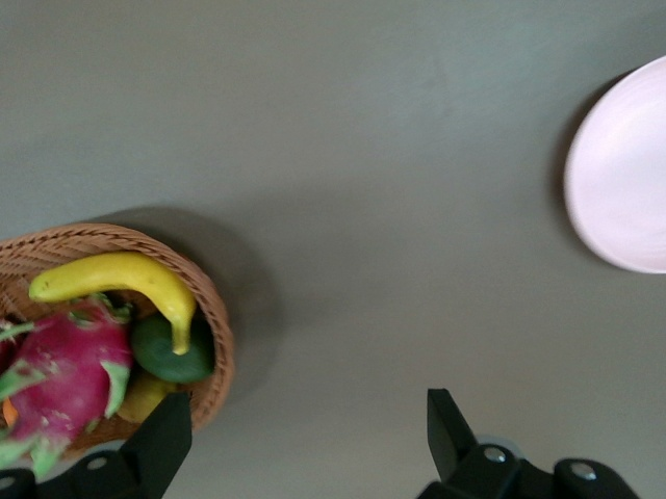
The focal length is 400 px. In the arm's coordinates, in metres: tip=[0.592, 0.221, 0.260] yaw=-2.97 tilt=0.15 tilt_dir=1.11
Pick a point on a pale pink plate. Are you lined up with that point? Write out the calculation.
Pale pink plate: at (616, 161)
Where the gripper would land: (345, 248)
Gap right in the picture ≈ 0.256 m
Gap up in the picture ≈ 0.088 m
Picture right, in the arm's axes = (cos(yaw), sin(yaw)) = (cos(-2.97), sin(-2.97)) = (-0.985, -0.171)
Picture up, in the arm's axes = (-sin(yaw), cos(yaw)) = (0.171, -0.985)
Move = gap right * picture right + gap up * picture up = 0.256 * (-0.985, -0.171) + 0.088 * (0.171, -0.985) = (-0.237, -0.130) m
New position = tip + move = (0.592, 0.221) + (-0.237, -0.130) = (0.355, 0.091) m
Distance to move = sqrt((-0.237)^2 + (-0.130)^2) = 0.270 m
Lined up (within 0.02 m)? 0.270 >= 0.02, so no
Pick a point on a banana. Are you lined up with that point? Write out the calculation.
Banana: at (111, 270)
Where the gripper would land: (345, 248)
Gap right in the picture ≈ -0.220 m
Gap up in the picture ≈ -0.011 m
Picture right, in the arm's axes = (cos(yaw), sin(yaw)) = (cos(-2.97), sin(-2.97)) = (-0.985, -0.171)
Picture up, in the arm's axes = (-sin(yaw), cos(yaw)) = (0.171, -0.985)
Move = gap right * picture right + gap up * picture up = -0.220 * (-0.985, -0.171) + (-0.011) * (0.171, -0.985) = (0.215, 0.048) m
New position = tip + move = (0.592, 0.221) + (0.215, 0.048) = (0.807, 0.269) m
Distance to move = sqrt(0.215^2 + 0.048^2) = 0.220 m
Lined up (within 0.02 m)? 0.220 >= 0.02, so no
